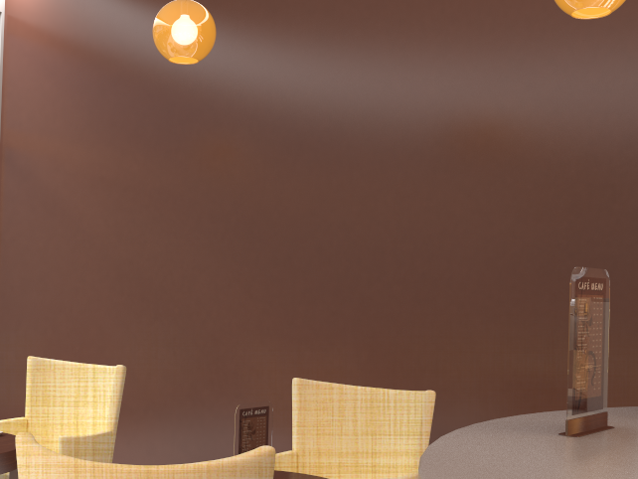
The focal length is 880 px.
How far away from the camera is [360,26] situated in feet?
17.4

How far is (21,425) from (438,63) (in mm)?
3078

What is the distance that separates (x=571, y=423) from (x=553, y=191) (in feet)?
8.13

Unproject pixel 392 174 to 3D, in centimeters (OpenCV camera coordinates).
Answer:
(41, -37, 511)

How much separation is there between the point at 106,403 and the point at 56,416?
36 cm

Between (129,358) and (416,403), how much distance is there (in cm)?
265

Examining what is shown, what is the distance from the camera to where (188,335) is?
5.78 meters

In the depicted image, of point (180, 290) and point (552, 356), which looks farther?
point (180, 290)

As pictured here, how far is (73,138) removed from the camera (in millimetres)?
6321

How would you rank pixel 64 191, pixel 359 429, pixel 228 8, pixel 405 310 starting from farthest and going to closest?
pixel 64 191, pixel 228 8, pixel 405 310, pixel 359 429

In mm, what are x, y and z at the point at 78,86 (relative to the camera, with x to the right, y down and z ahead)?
(-1748, -1108, 6330)

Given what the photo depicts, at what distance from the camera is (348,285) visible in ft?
17.1

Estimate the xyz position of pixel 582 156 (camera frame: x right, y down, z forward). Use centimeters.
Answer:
(127, -40, 441)

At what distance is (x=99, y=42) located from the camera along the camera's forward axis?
20.6 ft

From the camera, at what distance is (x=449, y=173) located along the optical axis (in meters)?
4.89

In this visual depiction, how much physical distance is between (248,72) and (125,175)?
3.83ft

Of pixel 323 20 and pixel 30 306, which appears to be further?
pixel 30 306

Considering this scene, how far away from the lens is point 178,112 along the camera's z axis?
5.93 m

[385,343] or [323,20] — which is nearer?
[385,343]

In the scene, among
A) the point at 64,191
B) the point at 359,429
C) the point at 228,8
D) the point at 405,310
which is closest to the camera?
the point at 359,429

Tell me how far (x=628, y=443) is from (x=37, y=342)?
16.7 feet

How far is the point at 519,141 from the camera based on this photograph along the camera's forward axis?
4648mm

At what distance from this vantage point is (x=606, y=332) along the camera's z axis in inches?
93.7
